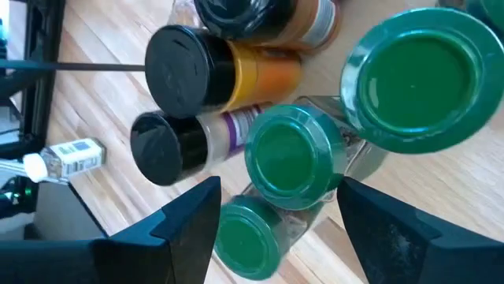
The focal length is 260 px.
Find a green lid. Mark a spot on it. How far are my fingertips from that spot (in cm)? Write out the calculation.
Where the fingertips would meet: pixel (281, 186), depth ≈ 10.9 cm
Green lid: pixel (293, 158), depth ≈ 9.9 cm
Forward = object depth - fingertip depth = 9.9 - 10.9 = -1.0 cm
Right of the fingertips ≈ 0.3 cm
Down from the fingertips ≈ -1.2 cm
Straight-line distance = √(forward² + right² + down²) = √((-1.0)² + 0.3² + (-1.2)²) = 1.6 cm
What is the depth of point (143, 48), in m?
0.353
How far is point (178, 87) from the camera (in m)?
0.129
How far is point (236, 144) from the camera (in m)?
0.181
